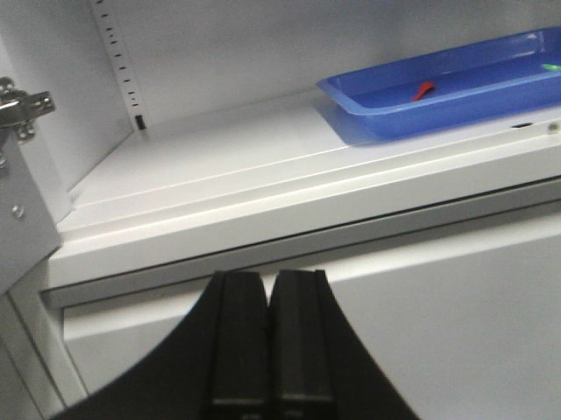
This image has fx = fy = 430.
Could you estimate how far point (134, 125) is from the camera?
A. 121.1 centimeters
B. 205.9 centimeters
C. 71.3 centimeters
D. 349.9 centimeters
C
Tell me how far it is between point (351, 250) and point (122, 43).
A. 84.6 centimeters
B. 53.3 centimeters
B
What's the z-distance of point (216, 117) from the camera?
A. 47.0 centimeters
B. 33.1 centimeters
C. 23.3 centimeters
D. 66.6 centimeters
D
